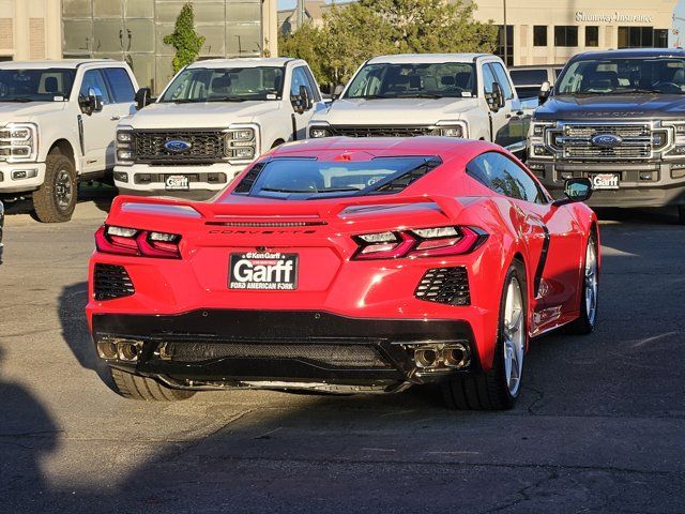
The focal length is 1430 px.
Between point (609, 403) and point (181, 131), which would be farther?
point (181, 131)

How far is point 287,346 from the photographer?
22.2 ft

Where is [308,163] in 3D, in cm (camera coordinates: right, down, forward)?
(-20, -54, 826)

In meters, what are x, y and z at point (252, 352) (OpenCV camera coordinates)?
(-0.43, 0.46, 6.82)

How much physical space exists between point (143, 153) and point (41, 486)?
1253 centimetres

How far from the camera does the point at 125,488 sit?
595cm

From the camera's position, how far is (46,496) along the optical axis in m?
5.85

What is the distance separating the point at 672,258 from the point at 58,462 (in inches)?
355

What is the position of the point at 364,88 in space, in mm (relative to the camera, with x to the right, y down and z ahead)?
(290, -2230, 18891)

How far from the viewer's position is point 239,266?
6855 mm

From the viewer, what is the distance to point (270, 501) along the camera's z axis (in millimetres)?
5691

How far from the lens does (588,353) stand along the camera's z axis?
9047mm

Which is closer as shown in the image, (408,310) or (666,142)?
(408,310)

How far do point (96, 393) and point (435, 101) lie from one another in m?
10.8

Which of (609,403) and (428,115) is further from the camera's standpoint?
(428,115)

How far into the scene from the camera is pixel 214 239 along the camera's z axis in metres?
6.88

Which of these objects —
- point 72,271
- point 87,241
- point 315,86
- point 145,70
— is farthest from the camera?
point 145,70

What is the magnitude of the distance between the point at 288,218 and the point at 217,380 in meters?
0.90

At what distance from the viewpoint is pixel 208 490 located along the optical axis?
5.88 metres

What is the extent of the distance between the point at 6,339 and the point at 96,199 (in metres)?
13.4

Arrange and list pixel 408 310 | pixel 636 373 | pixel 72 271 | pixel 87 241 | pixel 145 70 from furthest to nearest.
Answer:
pixel 145 70, pixel 87 241, pixel 72 271, pixel 636 373, pixel 408 310

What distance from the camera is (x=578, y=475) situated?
5988 mm

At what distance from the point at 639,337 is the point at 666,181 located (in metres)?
7.85
